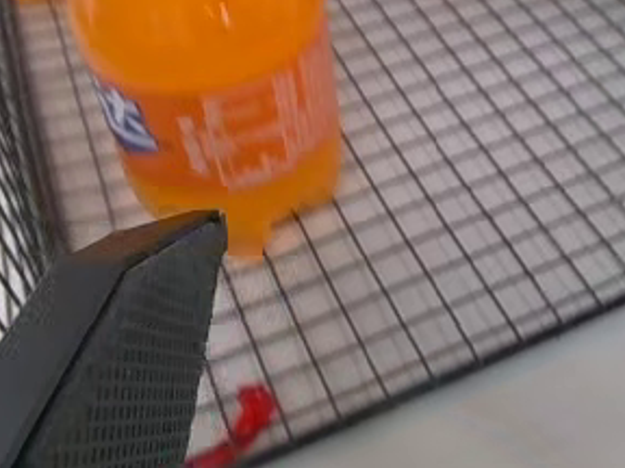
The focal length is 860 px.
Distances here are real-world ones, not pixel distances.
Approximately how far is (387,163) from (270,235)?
0.146 ft

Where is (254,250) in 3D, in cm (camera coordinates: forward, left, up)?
(25.4, 1.6, -0.4)

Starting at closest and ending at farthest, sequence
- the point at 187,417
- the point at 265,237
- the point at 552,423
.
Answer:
the point at 187,417, the point at 552,423, the point at 265,237

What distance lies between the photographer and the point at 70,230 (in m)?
0.27

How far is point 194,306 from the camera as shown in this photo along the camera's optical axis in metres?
0.10

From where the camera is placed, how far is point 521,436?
0.21m

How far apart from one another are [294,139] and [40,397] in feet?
0.53

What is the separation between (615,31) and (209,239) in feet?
0.81

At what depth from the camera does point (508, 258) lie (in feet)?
0.80

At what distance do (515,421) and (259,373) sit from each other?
6.7 cm

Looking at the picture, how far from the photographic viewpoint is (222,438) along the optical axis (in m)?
0.22

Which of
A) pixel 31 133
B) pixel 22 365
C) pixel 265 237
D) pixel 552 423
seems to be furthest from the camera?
pixel 31 133

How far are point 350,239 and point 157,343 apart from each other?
171 mm

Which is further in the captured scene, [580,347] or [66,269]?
[580,347]

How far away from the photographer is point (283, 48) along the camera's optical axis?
207 millimetres

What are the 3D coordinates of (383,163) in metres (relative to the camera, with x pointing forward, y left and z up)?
(0.274, -0.023, 0.023)

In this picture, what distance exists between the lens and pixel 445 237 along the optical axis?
25.2 centimetres

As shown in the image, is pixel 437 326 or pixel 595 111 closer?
pixel 437 326

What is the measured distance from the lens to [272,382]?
229mm

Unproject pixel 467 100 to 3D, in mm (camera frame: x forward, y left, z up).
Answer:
(287, -53, 46)

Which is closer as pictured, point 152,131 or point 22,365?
point 22,365

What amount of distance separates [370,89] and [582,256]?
0.10 metres

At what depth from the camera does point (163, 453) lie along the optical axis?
0.09m
